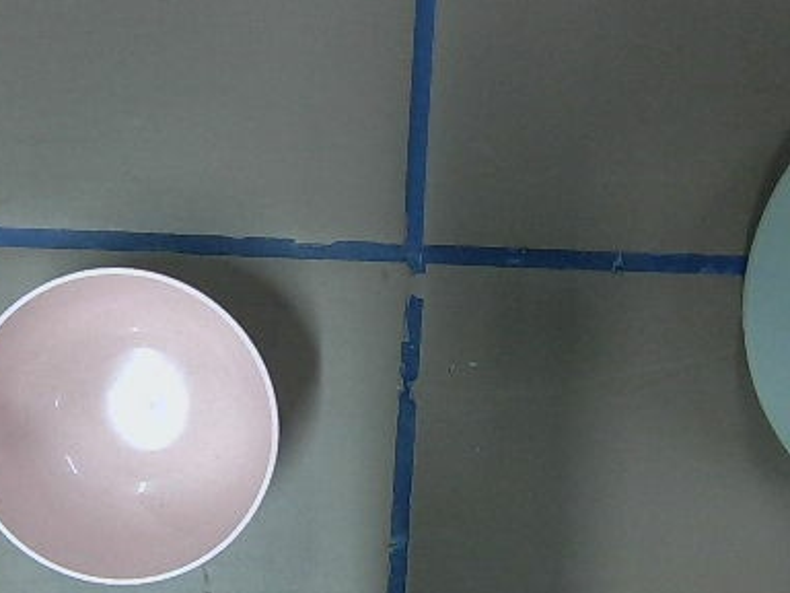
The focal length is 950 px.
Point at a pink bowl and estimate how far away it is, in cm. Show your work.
Location: (122, 427)
Edges: (118, 268), (118, 583)
Span in the image = 583 - 268 = 315 px
True span ≈ 15.4 cm
Distance = focal length * true span / span in the image = 950 * 15.4 / 315 = 46.4 cm
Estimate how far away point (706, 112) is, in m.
0.483
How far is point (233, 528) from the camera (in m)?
0.457
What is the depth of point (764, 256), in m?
0.456
